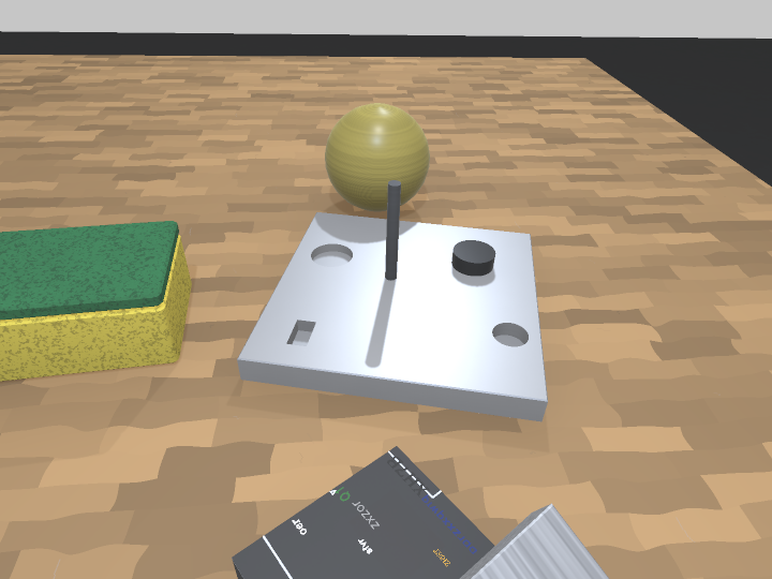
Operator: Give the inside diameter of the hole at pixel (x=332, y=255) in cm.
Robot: 2
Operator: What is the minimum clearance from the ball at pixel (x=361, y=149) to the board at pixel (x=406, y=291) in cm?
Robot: 1
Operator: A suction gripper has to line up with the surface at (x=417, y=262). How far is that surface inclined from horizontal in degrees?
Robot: 0
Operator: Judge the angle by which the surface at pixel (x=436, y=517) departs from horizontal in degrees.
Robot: 0
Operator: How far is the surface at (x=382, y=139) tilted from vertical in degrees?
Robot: 41
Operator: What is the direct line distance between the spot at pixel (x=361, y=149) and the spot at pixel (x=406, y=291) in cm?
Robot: 9
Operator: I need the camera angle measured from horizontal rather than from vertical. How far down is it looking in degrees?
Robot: 37
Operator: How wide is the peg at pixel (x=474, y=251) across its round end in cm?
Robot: 2
